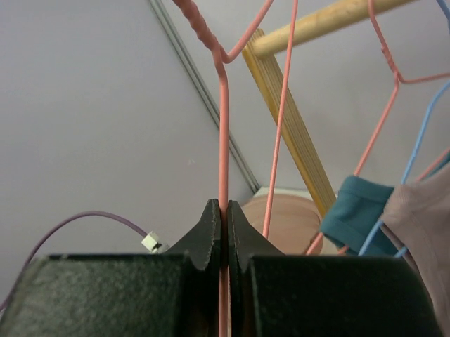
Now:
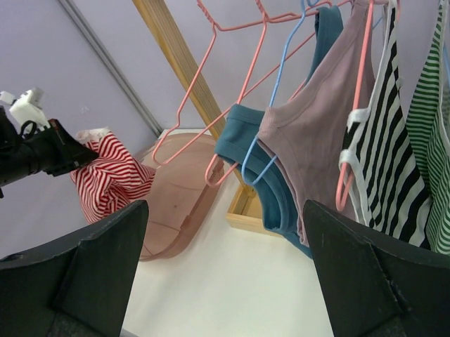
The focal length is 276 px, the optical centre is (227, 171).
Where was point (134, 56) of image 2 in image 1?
[242, 116]
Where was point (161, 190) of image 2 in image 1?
hidden
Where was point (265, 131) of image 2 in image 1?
[393, 215]
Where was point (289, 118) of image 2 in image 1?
[428, 200]
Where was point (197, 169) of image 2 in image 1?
[291, 234]
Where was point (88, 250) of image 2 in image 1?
on the gripper
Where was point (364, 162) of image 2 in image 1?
out of view
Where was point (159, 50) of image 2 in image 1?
[266, 111]
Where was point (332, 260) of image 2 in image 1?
on the gripper
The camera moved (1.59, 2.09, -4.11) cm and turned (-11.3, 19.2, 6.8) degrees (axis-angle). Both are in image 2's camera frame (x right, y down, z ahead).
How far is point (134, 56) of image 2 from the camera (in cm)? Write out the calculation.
Same point in image 1: (242, 116)
Lens distortion: small
Corrected for the turn = (242, 116) rotated by (11.3, -19.2, -6.8) degrees = (134, 56)
Parallax in x = 134 - 134 = 0 px, too small to triangulate
Depth: about 90.6 cm
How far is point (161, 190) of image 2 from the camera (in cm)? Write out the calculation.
Same point in image 1: hidden, so can't triangulate
Depth: about 93.0 cm
